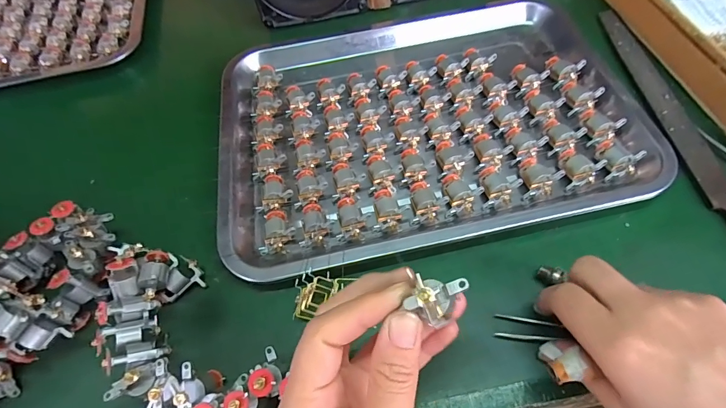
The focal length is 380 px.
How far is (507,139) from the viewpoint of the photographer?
0.32m

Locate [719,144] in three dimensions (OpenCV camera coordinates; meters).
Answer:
(0.288, -0.048, 0.288)

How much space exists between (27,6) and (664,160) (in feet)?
2.36

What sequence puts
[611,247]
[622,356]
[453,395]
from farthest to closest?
[611,247]
[453,395]
[622,356]

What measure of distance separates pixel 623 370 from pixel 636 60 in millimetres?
316

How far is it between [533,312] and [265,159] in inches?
9.39

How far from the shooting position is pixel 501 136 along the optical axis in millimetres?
325

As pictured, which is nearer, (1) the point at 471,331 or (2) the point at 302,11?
(1) the point at 471,331

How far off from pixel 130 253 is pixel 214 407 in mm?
132

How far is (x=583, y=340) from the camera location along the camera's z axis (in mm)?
185

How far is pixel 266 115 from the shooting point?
1.196ft

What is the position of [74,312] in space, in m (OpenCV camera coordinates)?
(-0.196, 0.075, 0.281)

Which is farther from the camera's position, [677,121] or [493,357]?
[677,121]

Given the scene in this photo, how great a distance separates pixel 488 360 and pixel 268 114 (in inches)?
10.94

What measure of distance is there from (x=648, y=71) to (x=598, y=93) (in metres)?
0.07

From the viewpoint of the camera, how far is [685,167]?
283mm

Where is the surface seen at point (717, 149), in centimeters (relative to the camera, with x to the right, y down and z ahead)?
(28.5, -4.4, 28.6)

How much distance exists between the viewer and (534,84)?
338 mm

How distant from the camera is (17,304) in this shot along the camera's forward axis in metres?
0.26

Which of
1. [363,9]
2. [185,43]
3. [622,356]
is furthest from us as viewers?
[185,43]

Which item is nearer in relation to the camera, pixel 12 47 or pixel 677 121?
pixel 677 121

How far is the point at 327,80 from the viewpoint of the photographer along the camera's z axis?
1.251 feet

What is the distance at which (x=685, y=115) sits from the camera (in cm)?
30.9
